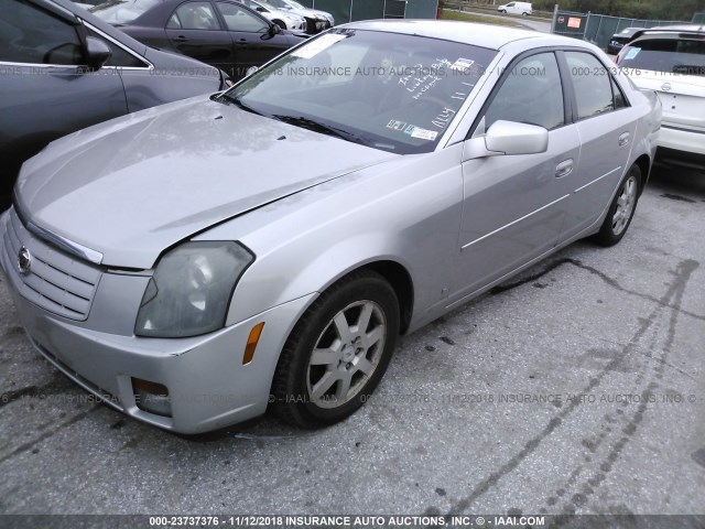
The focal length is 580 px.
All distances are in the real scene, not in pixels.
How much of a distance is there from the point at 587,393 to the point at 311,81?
2.20m

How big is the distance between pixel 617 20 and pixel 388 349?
35688 millimetres

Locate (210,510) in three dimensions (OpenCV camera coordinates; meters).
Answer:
(-0.50, 0.86, 2.02)

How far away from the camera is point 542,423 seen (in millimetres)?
2592

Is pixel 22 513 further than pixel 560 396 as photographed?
No

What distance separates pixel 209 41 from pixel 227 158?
537 centimetres

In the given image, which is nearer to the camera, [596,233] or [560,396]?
[560,396]

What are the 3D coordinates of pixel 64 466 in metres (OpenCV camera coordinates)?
(-1.07, 0.75, 2.14)

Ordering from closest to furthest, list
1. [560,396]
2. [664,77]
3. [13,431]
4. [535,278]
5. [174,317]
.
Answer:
[174,317], [13,431], [560,396], [535,278], [664,77]

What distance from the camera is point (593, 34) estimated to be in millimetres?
32031

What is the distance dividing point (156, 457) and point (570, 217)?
2.79m

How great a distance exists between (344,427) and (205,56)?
6.08m

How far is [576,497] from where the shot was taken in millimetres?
2219

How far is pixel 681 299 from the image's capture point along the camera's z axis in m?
3.89

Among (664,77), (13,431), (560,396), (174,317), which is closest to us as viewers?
(174,317)

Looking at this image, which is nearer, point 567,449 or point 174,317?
point 174,317

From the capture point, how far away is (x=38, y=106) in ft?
10.8

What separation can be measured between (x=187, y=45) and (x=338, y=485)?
6.26m

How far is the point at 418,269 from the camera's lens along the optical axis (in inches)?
100

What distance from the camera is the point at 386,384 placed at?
275 cm

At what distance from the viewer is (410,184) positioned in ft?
8.05

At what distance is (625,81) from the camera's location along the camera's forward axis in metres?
4.33

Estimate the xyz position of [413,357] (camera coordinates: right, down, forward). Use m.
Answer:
(0.32, 0.48, 2.98)
